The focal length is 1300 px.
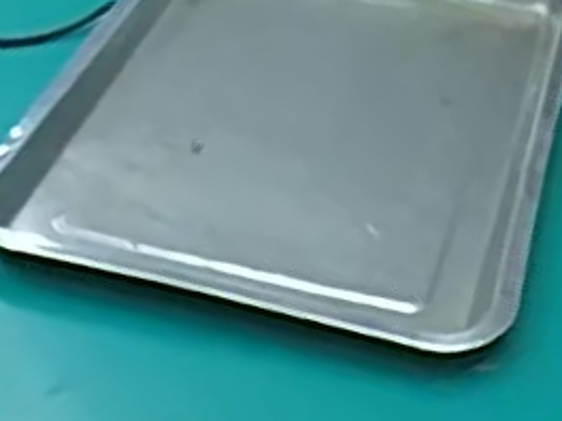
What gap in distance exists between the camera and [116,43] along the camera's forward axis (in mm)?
814

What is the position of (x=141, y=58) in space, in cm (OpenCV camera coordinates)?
(-8.7, -9.5, 81.1)

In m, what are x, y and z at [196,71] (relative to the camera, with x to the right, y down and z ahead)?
(-0.052, -0.087, 0.811)

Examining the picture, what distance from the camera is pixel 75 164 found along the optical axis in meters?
0.721

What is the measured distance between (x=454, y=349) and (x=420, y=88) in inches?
9.86

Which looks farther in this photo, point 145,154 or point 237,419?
point 145,154

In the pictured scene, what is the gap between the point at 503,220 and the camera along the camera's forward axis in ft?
2.235

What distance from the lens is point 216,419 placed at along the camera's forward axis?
0.661 m

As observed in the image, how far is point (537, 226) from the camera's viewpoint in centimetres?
67.5

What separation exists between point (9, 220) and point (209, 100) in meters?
0.168

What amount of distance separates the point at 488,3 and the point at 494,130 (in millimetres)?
156

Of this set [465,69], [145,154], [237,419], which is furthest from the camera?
[465,69]

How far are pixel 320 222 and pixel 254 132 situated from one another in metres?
0.089

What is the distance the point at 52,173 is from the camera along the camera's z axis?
711mm

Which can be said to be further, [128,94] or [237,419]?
[128,94]

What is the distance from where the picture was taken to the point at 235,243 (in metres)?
0.690

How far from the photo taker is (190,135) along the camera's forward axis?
75.9cm

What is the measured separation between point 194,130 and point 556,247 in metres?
0.224

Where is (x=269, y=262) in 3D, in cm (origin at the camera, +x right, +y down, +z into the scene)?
(-0.6, 2.7, 68.0)

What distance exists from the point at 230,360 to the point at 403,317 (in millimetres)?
92

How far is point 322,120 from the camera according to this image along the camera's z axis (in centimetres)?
78.4

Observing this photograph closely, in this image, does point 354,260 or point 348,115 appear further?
point 348,115

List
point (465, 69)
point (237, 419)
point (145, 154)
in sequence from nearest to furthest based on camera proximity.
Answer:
point (237, 419) < point (145, 154) < point (465, 69)
